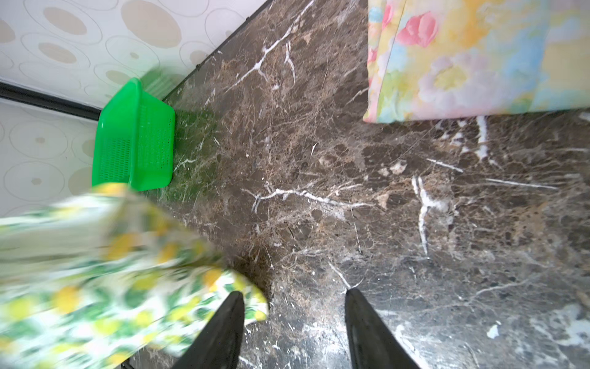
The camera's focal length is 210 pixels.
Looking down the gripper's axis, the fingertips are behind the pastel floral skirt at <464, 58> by 137mm.
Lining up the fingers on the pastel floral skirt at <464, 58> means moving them 141mm to the right and 98mm up.
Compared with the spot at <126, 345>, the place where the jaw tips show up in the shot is higher.
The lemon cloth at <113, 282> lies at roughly 186mm from the camera.
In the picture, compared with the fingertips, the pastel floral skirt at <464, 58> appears higher.
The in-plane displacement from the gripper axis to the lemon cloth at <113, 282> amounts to 163mm to the left and 69mm down.
